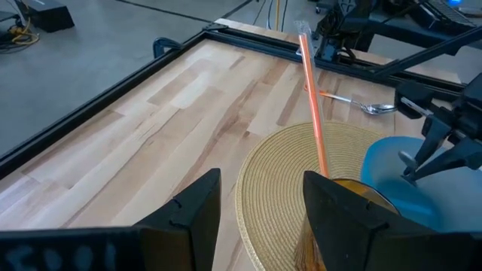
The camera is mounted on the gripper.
Prompt: In the gripper's frame of reference, is the orange straw at x=303, y=37 up or down from the jaws' axis, and how much?
A: 7 cm down B: 7 cm up
Response: B

Prompt: From the fingertips, how far forward (along the gripper axis) is the orange straw at x=303, y=37?
A: 8 cm B: 24 cm C: 13 cm
Response: C

Prompt: Is the orange straw at x=303, y=37 on the gripper's right or left side?
A: left B: right
Response: B

